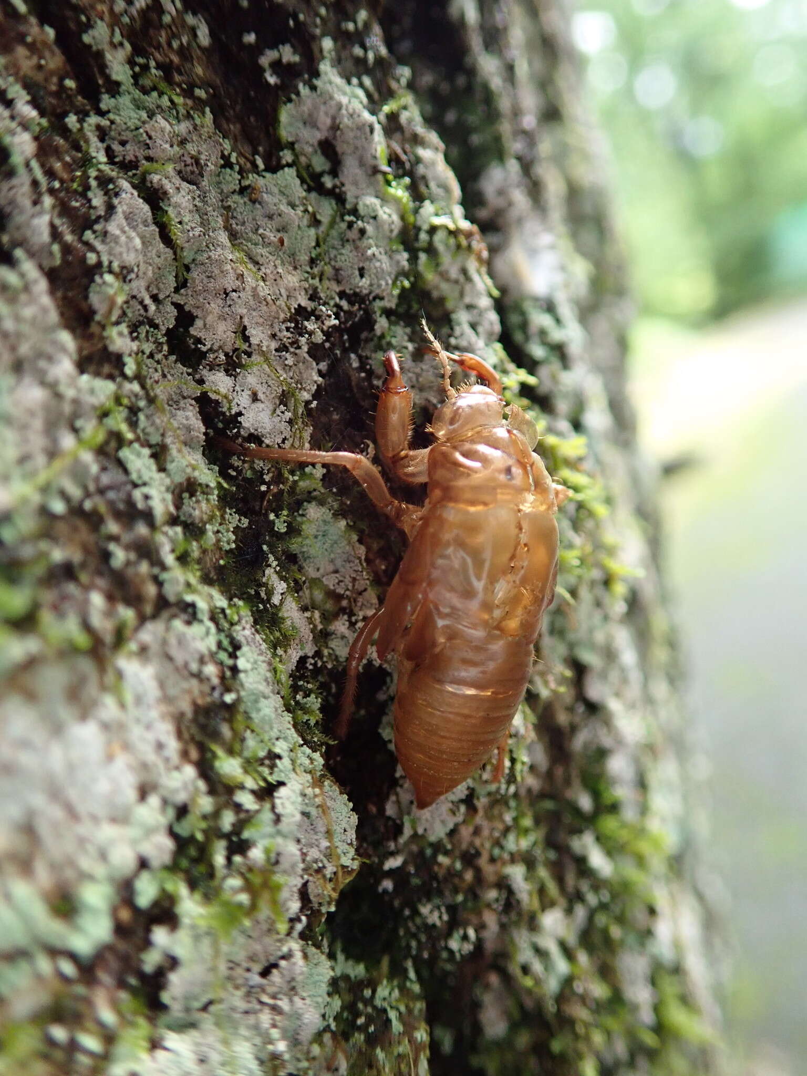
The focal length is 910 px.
**What's the distance from my viewpoint to point 322,586? Tell me briefly.**
Close to 5.5 centimeters.

**Looking at this photo, what's the depth of the translucent brown exoskeleton near 455,570? Tell me briefly.**
About 5.6 centimeters from the camera.

**Report the depth value at point 85,128. Tell me briefly.**
4.6 centimeters.

**Camera distance of point 6,391? Tell me briefly.**
It's roughly 3.8 centimeters from the lens.

**How far does the camera sit from point 73,92? Tell me briefly.**
Roughly 4.5 centimeters from the viewpoint.

**I'm wondering how far the translucent brown exoskeleton near 455,570 is from point 73,92. Tell me briefly.**
About 3.3 centimeters.

